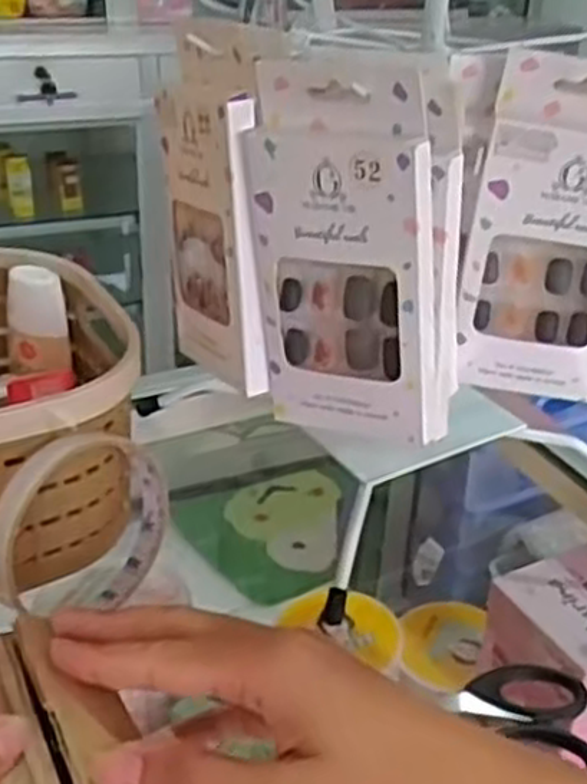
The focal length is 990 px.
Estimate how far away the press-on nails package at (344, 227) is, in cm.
37.3
